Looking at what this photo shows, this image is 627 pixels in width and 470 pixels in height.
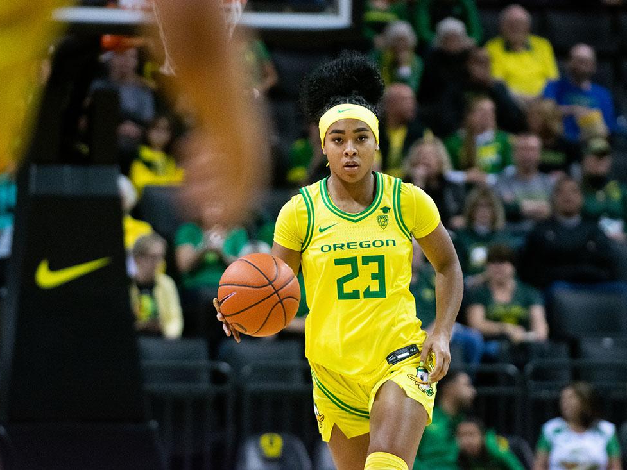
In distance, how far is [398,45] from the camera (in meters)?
23.9

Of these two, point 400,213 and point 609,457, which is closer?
point 400,213

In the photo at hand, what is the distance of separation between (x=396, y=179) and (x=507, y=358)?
9190 millimetres

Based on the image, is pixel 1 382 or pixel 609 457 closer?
pixel 1 382

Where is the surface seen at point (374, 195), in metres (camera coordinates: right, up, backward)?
(0.28, 0.18, -10.30)

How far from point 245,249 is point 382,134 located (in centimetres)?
238

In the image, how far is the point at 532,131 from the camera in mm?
24622

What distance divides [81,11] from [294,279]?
1556 millimetres

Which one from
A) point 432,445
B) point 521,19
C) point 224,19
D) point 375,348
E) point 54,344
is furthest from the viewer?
point 521,19

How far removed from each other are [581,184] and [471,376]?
4.58m

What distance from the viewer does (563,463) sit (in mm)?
17823

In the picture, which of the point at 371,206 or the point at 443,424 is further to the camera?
the point at 443,424

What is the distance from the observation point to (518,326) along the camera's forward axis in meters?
19.8

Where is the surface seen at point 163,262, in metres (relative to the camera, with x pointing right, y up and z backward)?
(-1.30, -0.24, -19.32)

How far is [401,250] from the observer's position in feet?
33.4

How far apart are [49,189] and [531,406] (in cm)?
624

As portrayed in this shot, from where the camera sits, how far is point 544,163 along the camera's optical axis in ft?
79.7

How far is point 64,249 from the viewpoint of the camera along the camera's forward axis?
1439 centimetres

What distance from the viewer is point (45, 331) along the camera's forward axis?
1427 centimetres

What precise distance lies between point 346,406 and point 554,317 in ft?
34.3

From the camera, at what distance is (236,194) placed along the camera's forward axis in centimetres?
401

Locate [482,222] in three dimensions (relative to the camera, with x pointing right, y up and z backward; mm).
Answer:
(1562, 112, -20571)

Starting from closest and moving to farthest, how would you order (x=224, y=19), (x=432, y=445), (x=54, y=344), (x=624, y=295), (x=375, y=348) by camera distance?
(x=224, y=19)
(x=375, y=348)
(x=54, y=344)
(x=432, y=445)
(x=624, y=295)
